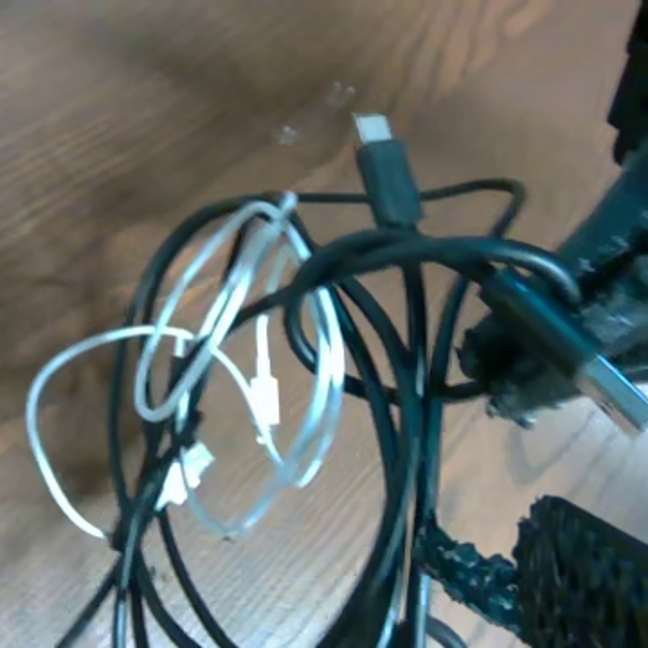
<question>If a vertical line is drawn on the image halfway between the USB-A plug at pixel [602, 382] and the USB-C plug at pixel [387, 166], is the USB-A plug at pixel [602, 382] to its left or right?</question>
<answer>right</answer>
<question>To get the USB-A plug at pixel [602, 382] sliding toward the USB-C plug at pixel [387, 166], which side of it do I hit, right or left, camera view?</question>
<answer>right</answer>
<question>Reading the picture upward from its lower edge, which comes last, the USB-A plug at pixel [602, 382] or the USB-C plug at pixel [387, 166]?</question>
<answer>the USB-C plug</answer>
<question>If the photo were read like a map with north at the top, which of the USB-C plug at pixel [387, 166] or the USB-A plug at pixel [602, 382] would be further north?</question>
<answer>the USB-C plug</answer>
